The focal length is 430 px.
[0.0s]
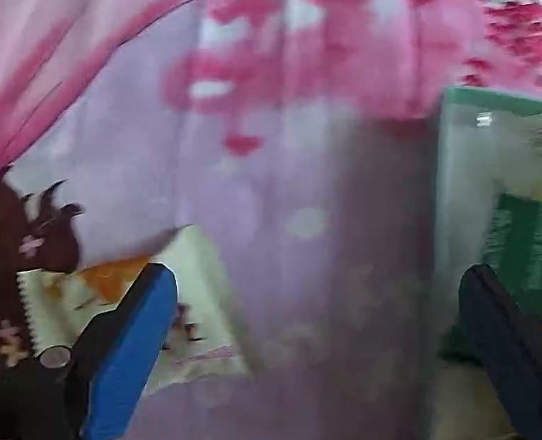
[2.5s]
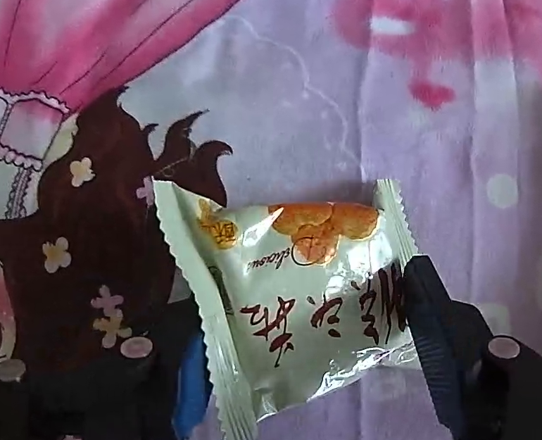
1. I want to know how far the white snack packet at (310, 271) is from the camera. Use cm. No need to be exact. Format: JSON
{"value_cm": 11}
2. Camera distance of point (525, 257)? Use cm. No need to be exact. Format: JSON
{"value_cm": 14}
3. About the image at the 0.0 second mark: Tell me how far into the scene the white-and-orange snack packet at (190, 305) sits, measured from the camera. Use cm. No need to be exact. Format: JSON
{"value_cm": 16}
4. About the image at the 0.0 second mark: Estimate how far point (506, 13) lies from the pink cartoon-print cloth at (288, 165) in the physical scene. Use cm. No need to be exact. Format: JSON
{"value_cm": 18}
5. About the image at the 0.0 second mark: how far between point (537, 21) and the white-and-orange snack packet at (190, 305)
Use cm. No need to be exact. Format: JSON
{"value_cm": 26}
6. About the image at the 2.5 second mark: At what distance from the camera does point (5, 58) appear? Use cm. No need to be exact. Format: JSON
{"value_cm": 15}
